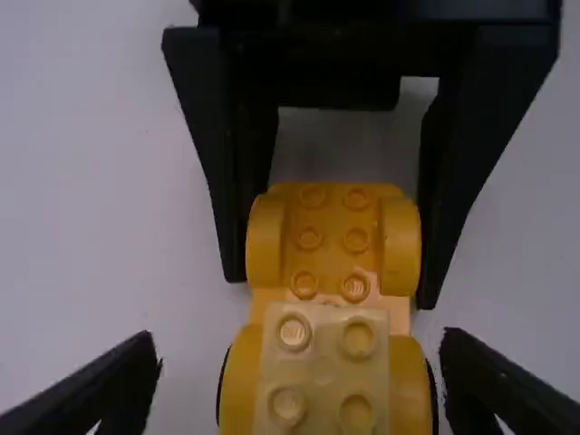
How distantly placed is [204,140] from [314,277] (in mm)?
55

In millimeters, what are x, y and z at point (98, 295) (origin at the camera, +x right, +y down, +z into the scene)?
(-82, 31, 144)

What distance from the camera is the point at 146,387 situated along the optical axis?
88mm

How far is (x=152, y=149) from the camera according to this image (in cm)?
17.4

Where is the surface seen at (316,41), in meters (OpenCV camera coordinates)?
(0.005, -0.052, 0.102)

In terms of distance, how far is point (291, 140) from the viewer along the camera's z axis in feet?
0.557

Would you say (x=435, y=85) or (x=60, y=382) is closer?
(x=60, y=382)

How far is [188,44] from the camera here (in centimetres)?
9.6

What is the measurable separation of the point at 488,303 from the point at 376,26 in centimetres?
10.3

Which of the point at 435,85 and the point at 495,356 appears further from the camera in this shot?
the point at 435,85

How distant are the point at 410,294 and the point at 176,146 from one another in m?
0.129

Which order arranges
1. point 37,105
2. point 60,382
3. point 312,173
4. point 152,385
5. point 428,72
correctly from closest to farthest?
1. point 60,382
2. point 152,385
3. point 428,72
4. point 312,173
5. point 37,105

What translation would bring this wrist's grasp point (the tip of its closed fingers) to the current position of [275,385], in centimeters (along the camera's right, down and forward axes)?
(-0.6, 0.7, -0.7)

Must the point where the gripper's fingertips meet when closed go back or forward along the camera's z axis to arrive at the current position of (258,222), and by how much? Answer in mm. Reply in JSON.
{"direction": "forward", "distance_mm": 20}

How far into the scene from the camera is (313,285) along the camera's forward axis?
11.4cm

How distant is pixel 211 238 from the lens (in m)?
0.151

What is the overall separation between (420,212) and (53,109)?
19.8cm

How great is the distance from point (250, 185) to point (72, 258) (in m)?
0.091

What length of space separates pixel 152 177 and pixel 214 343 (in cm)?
8.4

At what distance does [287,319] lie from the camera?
0.310ft

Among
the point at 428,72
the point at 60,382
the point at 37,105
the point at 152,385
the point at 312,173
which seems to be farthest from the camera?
the point at 37,105

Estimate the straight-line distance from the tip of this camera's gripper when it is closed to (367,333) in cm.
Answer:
1.9

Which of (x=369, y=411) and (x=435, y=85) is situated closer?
(x=369, y=411)

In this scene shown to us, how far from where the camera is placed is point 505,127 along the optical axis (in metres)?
0.092

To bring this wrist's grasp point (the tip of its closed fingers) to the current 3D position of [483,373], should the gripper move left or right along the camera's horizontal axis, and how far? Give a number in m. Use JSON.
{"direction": "right", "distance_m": 0.038}

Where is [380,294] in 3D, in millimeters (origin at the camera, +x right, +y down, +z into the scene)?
(26, 23, 110)

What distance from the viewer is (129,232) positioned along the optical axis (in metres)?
0.155
